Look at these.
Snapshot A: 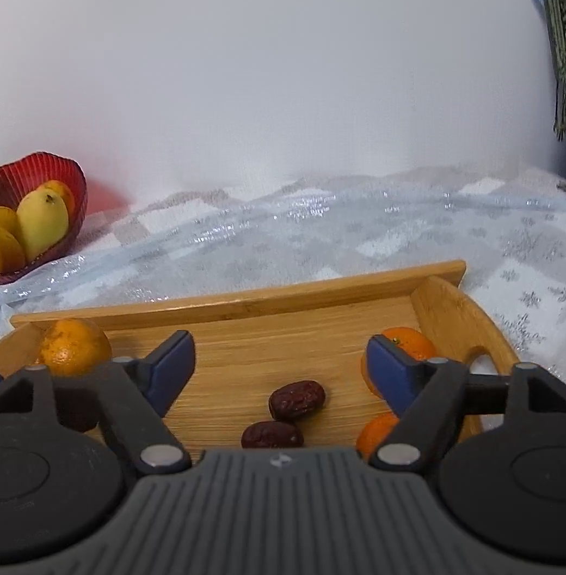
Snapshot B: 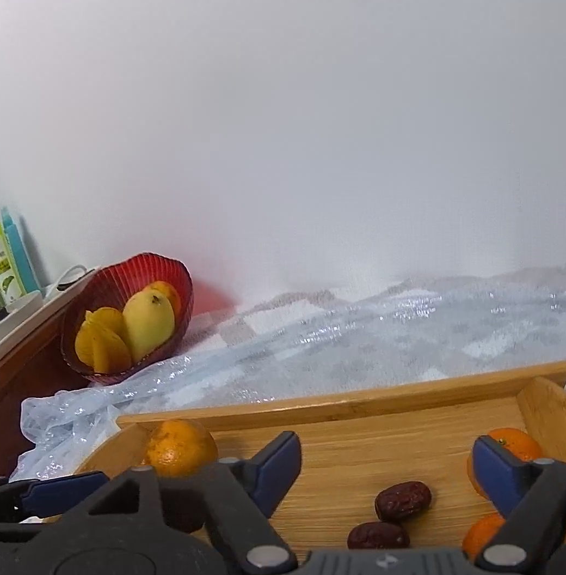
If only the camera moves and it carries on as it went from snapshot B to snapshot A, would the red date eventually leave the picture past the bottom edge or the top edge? The top edge.
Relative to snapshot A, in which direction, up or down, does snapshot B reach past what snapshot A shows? Up.
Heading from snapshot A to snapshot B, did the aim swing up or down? Up.
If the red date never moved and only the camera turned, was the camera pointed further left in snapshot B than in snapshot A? Yes.
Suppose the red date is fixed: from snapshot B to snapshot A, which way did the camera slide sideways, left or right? Right.
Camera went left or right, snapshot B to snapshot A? Right.
